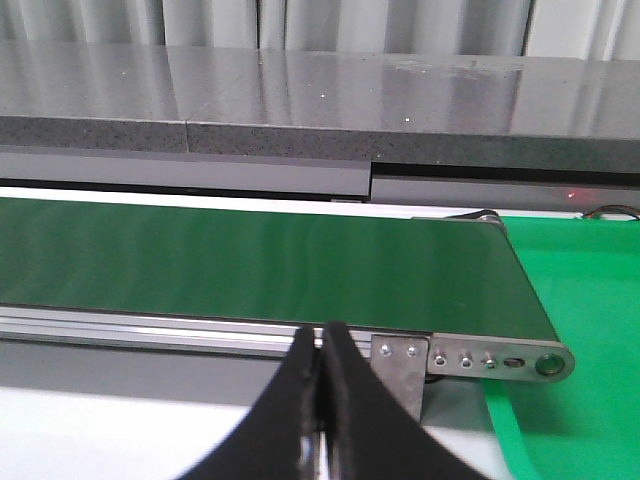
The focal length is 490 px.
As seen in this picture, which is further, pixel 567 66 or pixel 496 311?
pixel 567 66

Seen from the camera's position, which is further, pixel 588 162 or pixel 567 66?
pixel 567 66

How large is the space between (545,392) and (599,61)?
36.37 inches

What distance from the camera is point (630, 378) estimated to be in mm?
349

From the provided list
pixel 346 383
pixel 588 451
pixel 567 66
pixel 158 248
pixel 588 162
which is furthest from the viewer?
pixel 567 66

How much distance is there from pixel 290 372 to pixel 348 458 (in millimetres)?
27

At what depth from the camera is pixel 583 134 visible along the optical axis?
556 millimetres

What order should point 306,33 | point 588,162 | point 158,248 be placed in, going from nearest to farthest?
1. point 158,248
2. point 588,162
3. point 306,33

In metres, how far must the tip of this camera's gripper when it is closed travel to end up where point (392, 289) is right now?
0.217

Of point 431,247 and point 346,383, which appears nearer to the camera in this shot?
point 346,383

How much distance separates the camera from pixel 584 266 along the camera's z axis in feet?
1.568

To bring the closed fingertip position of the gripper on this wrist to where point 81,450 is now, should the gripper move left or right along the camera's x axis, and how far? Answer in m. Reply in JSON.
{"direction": "left", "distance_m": 0.143}

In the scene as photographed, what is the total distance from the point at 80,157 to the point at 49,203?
0.207 meters

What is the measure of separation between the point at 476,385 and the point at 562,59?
0.919 meters

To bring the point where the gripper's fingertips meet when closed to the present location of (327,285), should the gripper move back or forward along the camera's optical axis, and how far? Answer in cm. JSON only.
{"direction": "forward", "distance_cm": 21.4}

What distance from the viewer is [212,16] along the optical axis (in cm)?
107.0

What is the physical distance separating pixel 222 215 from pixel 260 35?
784 millimetres

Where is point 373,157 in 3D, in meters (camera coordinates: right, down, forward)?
(0.066, -0.083, 0.575)

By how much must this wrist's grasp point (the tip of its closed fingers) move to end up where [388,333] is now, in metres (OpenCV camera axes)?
(0.040, 0.031, 0.177)

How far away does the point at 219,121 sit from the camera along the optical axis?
582mm

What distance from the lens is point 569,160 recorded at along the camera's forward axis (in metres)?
0.556

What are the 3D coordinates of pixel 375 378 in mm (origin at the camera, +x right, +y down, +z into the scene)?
(10, 27, 88)

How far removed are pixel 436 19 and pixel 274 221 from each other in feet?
2.700

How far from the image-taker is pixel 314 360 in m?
0.094

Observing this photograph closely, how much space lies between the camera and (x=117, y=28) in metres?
1.110

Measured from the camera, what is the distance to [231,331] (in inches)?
11.87

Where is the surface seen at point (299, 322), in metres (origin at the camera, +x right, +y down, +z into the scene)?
(-0.010, 0.057, 0.297)
